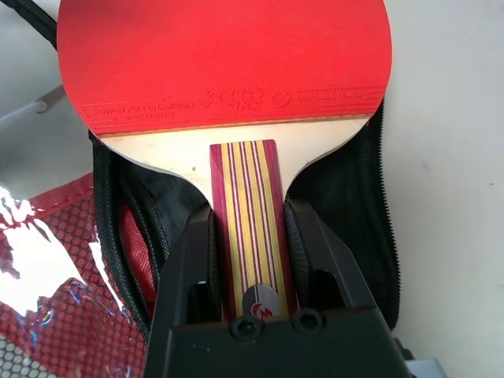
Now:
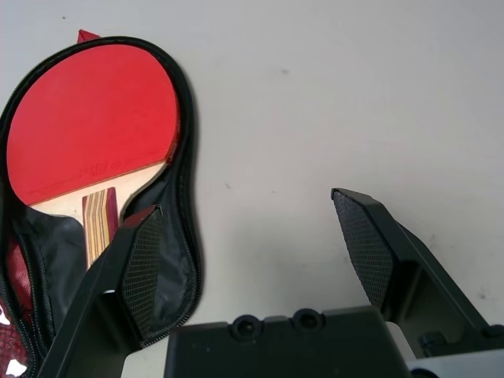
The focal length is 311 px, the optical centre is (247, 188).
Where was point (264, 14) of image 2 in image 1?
out of view
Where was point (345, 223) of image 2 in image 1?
on the gripper
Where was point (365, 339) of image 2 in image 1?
on the gripper
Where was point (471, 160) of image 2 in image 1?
out of view
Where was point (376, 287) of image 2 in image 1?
on the gripper
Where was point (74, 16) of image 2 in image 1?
out of view
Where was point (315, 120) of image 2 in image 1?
out of view
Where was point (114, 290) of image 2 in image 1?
on the gripper
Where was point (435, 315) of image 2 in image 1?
on the gripper
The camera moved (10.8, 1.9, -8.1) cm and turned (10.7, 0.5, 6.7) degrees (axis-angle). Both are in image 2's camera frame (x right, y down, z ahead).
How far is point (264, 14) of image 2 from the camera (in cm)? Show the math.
Match in image 1: out of view, so can't triangulate
Estimated depth ≈ 27.7 cm
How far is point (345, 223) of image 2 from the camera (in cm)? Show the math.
Match in image 1: it moves with the camera, so can't triangulate
Estimated depth ≈ 12.1 cm
